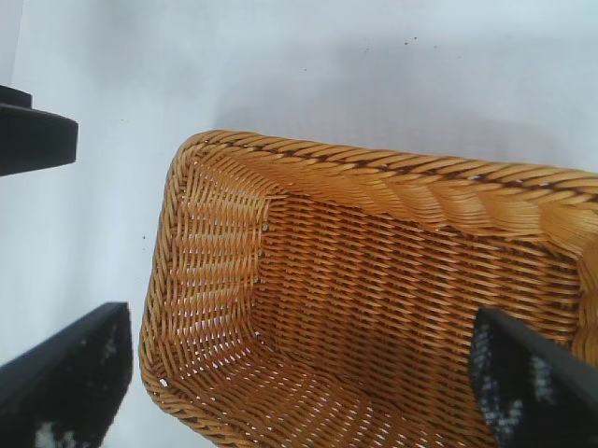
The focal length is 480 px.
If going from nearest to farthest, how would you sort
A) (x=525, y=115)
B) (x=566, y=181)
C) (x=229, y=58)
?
1. (x=566, y=181)
2. (x=525, y=115)
3. (x=229, y=58)

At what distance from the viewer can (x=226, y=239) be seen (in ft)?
0.96

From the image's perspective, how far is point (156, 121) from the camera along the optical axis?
402 mm

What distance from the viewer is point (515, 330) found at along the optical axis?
4.13 inches

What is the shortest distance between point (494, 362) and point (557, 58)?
0.20m

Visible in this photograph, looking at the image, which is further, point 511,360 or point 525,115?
point 525,115

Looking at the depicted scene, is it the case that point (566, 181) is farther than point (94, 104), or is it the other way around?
point (94, 104)

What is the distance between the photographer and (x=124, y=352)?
4.57 inches

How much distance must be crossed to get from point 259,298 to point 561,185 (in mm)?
205

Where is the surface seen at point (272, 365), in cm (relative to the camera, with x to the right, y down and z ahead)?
(-2.0, 9.6, 30.2)

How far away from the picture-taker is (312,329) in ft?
0.99

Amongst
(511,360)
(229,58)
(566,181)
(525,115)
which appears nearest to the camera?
(511,360)

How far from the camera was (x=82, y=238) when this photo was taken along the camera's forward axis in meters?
0.45

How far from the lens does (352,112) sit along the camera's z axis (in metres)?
0.30

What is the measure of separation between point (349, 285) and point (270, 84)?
153 mm

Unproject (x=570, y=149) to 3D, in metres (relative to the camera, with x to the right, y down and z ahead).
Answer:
(0.132, -0.032, 0.241)

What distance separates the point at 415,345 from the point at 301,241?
0.09m

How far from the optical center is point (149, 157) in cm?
40.4

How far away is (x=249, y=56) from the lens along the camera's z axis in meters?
0.35

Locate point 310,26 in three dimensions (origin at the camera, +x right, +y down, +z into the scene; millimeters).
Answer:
(4, -126, 325)

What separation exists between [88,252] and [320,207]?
25.7cm

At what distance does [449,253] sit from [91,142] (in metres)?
0.35

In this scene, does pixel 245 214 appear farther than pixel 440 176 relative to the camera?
Yes
